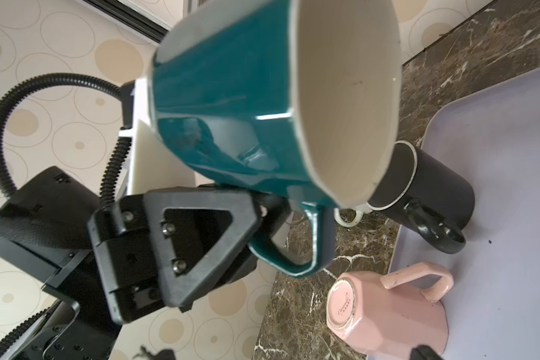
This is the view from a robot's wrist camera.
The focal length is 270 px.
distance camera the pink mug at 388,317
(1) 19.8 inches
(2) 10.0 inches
2
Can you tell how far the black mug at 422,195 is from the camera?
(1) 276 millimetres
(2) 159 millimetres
1
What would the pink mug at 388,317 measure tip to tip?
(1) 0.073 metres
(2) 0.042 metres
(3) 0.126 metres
3
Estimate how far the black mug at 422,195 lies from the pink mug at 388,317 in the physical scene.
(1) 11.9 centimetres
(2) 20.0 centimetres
1
